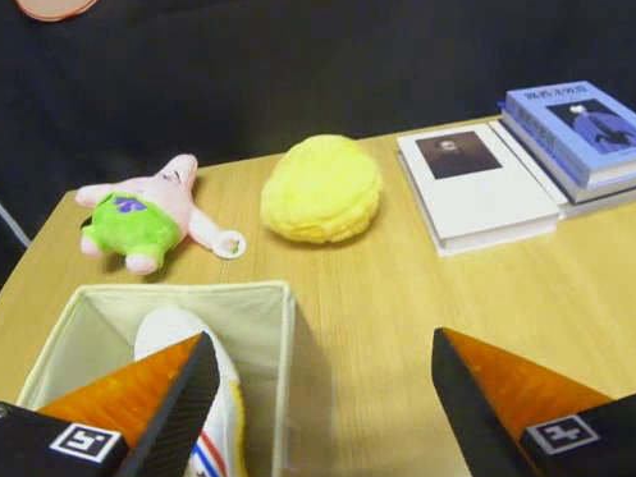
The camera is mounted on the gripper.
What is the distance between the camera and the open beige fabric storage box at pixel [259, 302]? 0.279 metres
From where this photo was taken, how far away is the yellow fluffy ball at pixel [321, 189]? 0.483 metres
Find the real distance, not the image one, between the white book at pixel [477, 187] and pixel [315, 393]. 0.377 metres
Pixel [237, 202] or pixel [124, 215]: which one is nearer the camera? pixel [124, 215]
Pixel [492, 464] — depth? 0.087 metres
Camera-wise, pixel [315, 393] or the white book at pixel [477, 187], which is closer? pixel [315, 393]
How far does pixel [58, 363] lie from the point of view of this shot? 0.268 metres
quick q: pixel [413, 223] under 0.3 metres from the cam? nope
